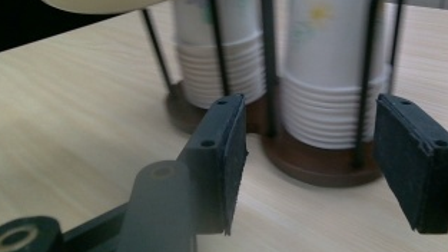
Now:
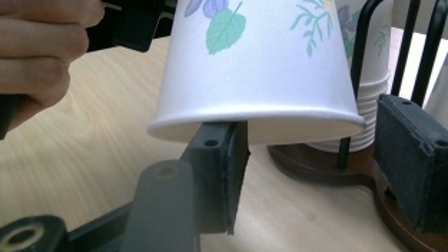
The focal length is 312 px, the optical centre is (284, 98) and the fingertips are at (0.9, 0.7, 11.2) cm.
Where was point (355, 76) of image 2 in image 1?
[216, 36]
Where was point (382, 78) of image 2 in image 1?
[251, 36]
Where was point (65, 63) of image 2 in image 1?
out of view
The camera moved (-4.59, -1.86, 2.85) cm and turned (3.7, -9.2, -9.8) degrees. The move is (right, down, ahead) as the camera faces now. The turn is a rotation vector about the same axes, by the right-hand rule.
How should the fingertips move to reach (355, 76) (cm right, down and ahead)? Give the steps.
Same point in image 1: (216, 36)
Lens distortion: small
With the camera's turn undone = (216, 36) rotated by (-3.7, 9.2, 9.8) degrees = (277, 52)
Parallax in x = 277 - 355 = -78 px
Pixels from centre = 277 - 284 = -7 px
Depth = (focal length × move right - pixels from centre × move ahead) / parallax = (312 × (-4.59) - (-7) × 2.85) / (-78) = (-1432.08 - (-19.95)) / (-78) = -1412.13 / (-78) = 18.1 cm
Right of the camera = (x - centre x) × depth / focal length = (355 - 284) × 18.1 / 312 = 4.1 cm
Down from the camera = (y - centre y) × depth / focal length = (76 - 98) × 18.1 / 312 = -1.3 cm
Offset = (right, down, depth) - fingertips = (4.1, -1.3, 18.1) - (0.9, 0.7, 11.2) = (3.2, -2.0, 6.9) cm
Between the fingers? no
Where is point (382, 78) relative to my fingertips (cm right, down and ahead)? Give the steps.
Same point in image 1: (251, 36)
Lens distortion: small
With the camera's turn undone = (251, 36) rotated by (-3.7, 9.2, 9.8) degrees = (310, 56)
Parallax in x = 310 - 382 = -72 px
Pixels from centre = 310 - 284 = 26 px
Depth = (focal length × move right - pixels from centre × move ahead) / parallax = (312 × (-4.59) - 26 × 2.85) / (-72) = (-1432.08 - 74.1) / (-72) = -1506.18 / (-72) = 20.9 cm
Right of the camera = (x - centre x) × depth / focal length = (382 - 284) × 20.9 / 312 = 6.6 cm
Down from the camera = (y - centre y) × depth / focal length = (78 - 98) × 20.9 / 312 = -1.3 cm
Offset = (right, down, depth) - fingertips = (6.6, -1.3, 20.9) - (0.9, 0.7, 11.2) = (5.7, -2.0, 9.7) cm
Between the fingers? no
